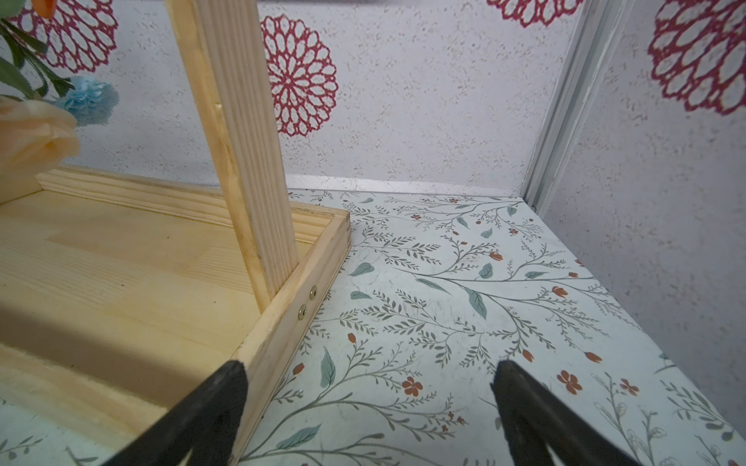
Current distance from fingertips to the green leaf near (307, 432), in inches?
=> ~4.9 inches
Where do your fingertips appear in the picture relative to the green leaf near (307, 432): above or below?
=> above
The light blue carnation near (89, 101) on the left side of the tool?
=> yes
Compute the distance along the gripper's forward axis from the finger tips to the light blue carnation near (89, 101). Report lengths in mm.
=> ~237 millimeters
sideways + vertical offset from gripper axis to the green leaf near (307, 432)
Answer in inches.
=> 1.7 inches left / 4.4 inches down
